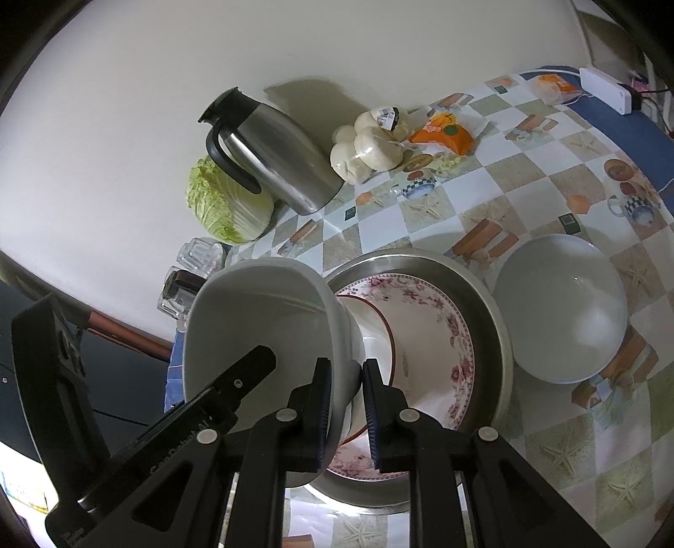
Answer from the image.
Relative to the camera, point (341, 74) sits at a depth of 34.8 centimetres.
Point (460, 298) has a depth from the camera of 18.1 centimetres.
The camera sees point (362, 278) at a depth of 25.4 centimetres.
The real-world distance between point (281, 163) and point (287, 447) is approximately 42.0 centimetres.
Judging by eye, point (287, 447) is 6.8 centimetres from the camera.
Judging by eye, point (281, 163) is 38.1 centimetres from the camera.
